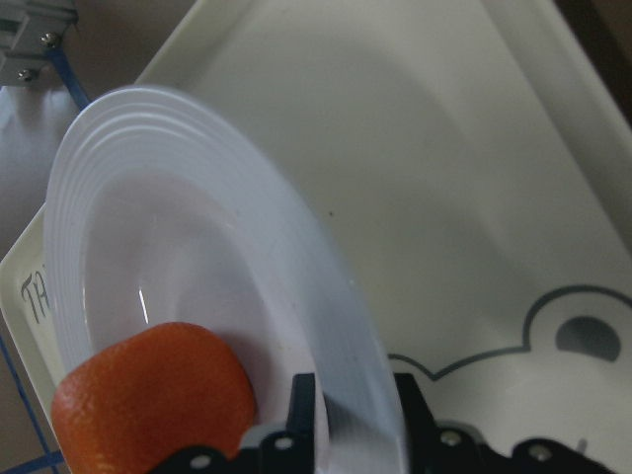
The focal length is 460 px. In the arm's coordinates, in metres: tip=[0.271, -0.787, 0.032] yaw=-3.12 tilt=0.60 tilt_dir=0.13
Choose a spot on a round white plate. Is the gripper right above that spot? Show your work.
Round white plate: pixel (172, 224)
Spot straight below the gripper: (352, 405)
Error right in the picture ≈ -0.080 m
Error up in the picture ≈ 0.061 m
Picture right, in the arm's axes = (cos(yaw), sin(yaw)) = (cos(-3.12), sin(-3.12)) = (-1.000, -0.022)
Picture up, in the arm's axes = (-sin(yaw), cos(yaw)) = (0.022, -1.000)
Move = error right * picture right + error up * picture up = -0.080 * (-1.000, -0.022) + 0.061 * (0.022, -1.000) = (0.081, -0.059) m
New position = tip + move = (0.271, -0.787) + (0.081, -0.059) = (0.352, -0.846) m
Length of the move = sqrt(0.081^2 + (-0.059)^2) = 0.100 m
Lined up (within 0.02 m)? 0.100 >= 0.02, so no
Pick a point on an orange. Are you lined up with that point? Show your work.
Orange: pixel (168, 390)
Spot straight below the gripper: (352, 405)
Error right in the picture ≈ -0.055 m
Error up in the picture ≈ 0.006 m
Picture right, in the arm's axes = (cos(yaw), sin(yaw)) = (cos(-3.12), sin(-3.12)) = (-1.000, -0.022)
Picture up, in the arm's axes = (-sin(yaw), cos(yaw)) = (0.022, -1.000)
Move = error right * picture right + error up * picture up = -0.055 * (-1.000, -0.022) + 0.006 * (0.022, -1.000) = (0.055, -0.005) m
New position = tip + move = (0.271, -0.787) + (0.055, -0.005) = (0.326, -0.792) m
Length of the move = sqrt(0.055^2 + (-0.005)^2) = 0.055 m
Lined up (within 0.02 m)? 0.055 >= 0.02, so no
